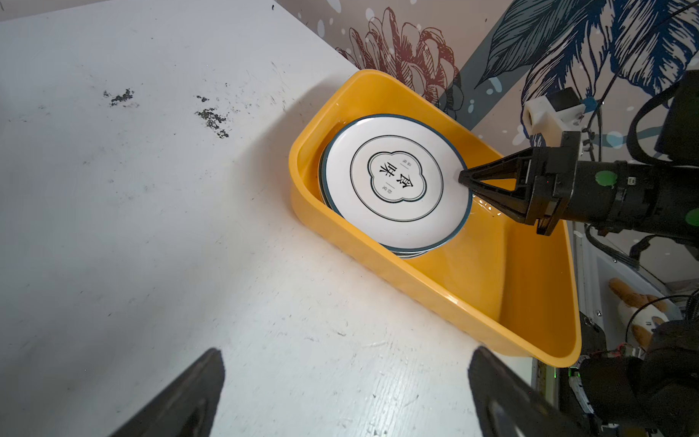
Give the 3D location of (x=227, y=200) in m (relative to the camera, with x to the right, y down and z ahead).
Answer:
(-0.130, -0.018, 0.271)

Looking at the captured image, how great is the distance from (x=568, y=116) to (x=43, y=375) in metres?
0.50

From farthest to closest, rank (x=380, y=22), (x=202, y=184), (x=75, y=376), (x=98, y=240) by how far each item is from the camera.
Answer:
(x=380, y=22), (x=202, y=184), (x=98, y=240), (x=75, y=376)

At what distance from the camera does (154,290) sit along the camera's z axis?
0.704 feet

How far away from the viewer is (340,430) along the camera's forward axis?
22.2cm

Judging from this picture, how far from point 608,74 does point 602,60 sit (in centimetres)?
2.1

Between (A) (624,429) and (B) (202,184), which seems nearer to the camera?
(B) (202,184)

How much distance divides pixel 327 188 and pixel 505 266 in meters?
0.29

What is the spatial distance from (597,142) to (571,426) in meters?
0.52

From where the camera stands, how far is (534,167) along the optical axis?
26.2 centimetres

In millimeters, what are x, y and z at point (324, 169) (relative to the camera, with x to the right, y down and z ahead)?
(-29, -52, 290)

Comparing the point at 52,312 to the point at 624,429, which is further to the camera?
the point at 624,429

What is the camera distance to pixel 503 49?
0.40 metres

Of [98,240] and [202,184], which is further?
[202,184]

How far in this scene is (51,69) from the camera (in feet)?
0.86

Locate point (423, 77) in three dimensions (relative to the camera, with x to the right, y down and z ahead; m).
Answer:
(0.141, -0.254, 0.491)

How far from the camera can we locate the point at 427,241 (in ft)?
0.95

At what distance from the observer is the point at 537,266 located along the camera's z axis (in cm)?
35.3

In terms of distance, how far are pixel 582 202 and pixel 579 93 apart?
0.26 metres

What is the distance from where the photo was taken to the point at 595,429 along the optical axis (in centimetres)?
30.5

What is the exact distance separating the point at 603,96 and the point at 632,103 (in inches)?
1.44

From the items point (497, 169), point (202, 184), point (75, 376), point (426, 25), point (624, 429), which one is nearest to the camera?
point (75, 376)

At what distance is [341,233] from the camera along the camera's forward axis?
0.797 ft
